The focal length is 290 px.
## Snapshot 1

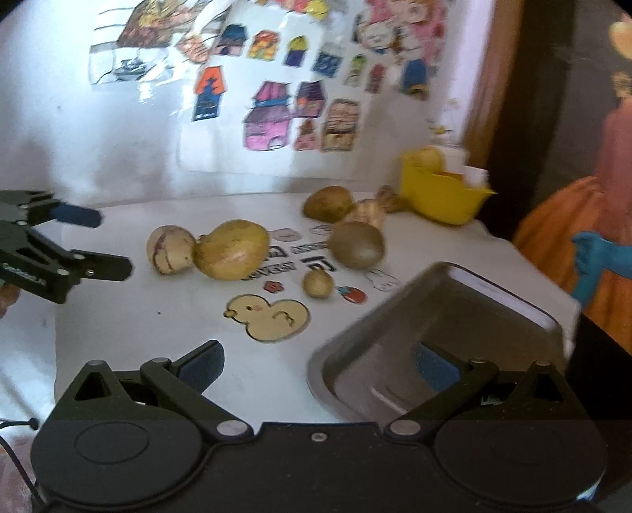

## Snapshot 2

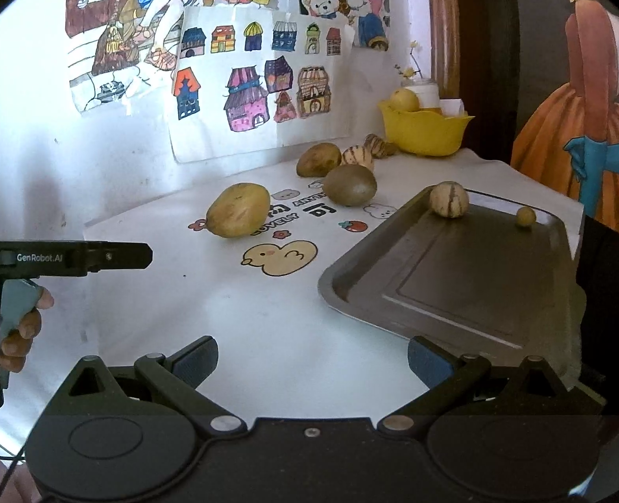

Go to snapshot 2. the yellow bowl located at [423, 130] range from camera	50.1cm
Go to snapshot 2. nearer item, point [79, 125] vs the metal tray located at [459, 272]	the metal tray located at [459, 272]
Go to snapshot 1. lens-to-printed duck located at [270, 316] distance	24.4cm
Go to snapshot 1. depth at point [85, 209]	21.2cm
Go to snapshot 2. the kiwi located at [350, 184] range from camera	33.8cm
